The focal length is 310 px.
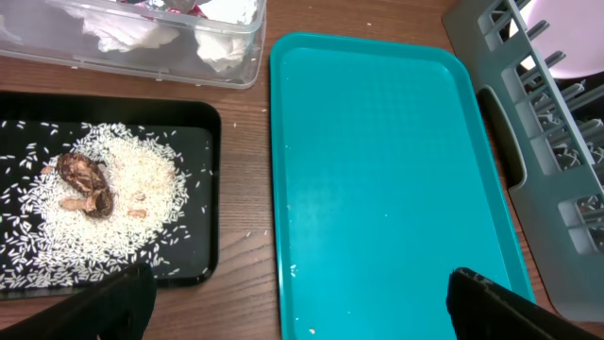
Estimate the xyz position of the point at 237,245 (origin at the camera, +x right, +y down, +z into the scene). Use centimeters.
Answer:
(-6.9, 7.8, 32.3)

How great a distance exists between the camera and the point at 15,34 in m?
0.319

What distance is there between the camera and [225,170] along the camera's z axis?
0.348 meters

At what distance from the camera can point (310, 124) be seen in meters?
0.389

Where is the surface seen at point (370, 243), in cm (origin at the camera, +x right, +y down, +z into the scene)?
(7.8, 8.3, 35.2)

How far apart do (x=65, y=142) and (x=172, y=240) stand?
0.501 feet

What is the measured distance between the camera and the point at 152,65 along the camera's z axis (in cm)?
35.9

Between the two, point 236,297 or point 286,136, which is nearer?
point 236,297

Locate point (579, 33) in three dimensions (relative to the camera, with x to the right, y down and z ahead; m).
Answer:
(0.386, -0.191, 0.423)

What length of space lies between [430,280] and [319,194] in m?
0.163

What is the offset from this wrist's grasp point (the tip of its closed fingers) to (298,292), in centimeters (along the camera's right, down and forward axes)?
(-0.3, 9.2, 22.2)

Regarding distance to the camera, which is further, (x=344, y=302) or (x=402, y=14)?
(x=402, y=14)

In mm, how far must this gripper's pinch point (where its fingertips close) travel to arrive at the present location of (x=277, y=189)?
249

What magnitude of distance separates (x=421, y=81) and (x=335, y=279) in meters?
0.312

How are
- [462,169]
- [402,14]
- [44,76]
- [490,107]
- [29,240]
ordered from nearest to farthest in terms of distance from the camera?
[29,240] → [44,76] → [462,169] → [490,107] → [402,14]

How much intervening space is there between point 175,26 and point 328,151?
0.212 meters

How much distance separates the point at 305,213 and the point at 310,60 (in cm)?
21.4

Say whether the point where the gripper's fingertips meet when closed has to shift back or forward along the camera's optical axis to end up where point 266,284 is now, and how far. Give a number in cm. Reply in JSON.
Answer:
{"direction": "forward", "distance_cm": 22.1}

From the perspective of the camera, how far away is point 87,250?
11.31 inches

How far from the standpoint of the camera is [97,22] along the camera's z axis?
0.296 meters

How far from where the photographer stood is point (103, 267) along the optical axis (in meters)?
0.286

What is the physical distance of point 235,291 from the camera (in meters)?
0.308

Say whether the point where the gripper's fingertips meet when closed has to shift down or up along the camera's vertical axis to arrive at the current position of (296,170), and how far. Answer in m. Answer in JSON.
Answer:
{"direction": "up", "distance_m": 0.034}

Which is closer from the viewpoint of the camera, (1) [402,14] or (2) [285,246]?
(2) [285,246]

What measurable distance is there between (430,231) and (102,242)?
1.177ft

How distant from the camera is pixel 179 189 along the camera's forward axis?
1.069ft

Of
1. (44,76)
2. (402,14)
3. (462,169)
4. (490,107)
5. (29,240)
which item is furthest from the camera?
(402,14)
